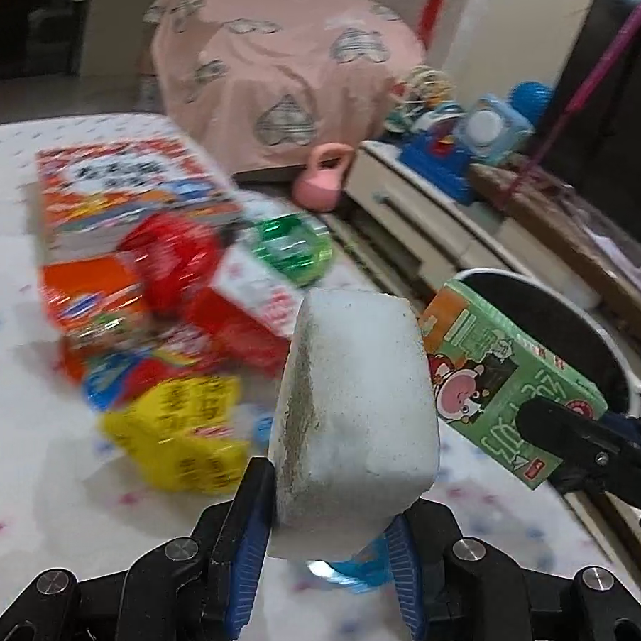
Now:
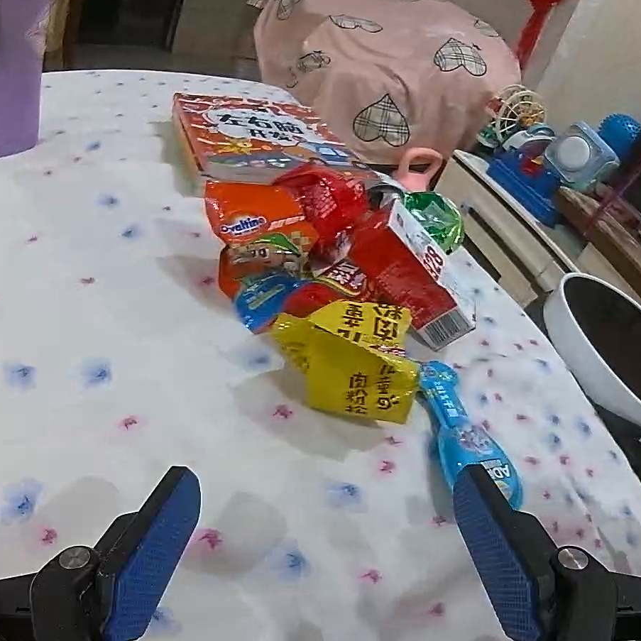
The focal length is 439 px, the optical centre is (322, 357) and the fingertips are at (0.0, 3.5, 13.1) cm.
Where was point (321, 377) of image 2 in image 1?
[155, 464]
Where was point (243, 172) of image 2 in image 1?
[90, 238]
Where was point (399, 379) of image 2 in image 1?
[225, 459]
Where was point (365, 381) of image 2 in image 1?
[194, 464]
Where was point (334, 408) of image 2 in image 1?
[176, 488]
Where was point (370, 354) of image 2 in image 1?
[191, 441]
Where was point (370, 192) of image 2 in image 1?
[221, 232]
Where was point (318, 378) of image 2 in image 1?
[152, 465]
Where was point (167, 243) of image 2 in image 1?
[24, 330]
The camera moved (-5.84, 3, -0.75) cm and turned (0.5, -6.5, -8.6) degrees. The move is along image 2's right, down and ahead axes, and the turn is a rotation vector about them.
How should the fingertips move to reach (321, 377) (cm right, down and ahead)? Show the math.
Match in image 1: (155, 464)
Lens distortion: too large to triangulate
Depth: about 19.2 cm
Right of the camera = (x - centre x) * depth / focal length = (321 - 322) * 19.2 / 439 = 0.0 cm
Down from the camera = (y - centre y) * depth / focal length = (377 - 357) * 19.2 / 439 = 0.9 cm
From the fingertips = (right, down, depth) - fingertips = (0.0, 0.9, 19.2) - (0.0, 3.5, 13.1) = (0.0, -2.6, 6.1) cm
Would closing now pinch that exact spot? no
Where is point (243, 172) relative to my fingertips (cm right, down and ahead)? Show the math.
Match in image 1: (90, 238)
Lens distortion: too large to triangulate
Depth: about 29.5 cm
Right of the camera: about -5.7 cm
Down from the camera: about -13.4 cm
From the fingertips = (right, down, depth) - fingertips = (-5.7, -13.4, 29.5) - (0.0, 3.5, 13.1) = (-5.7, -16.9, 16.4) cm
Would closing now pinch that exact spot? no
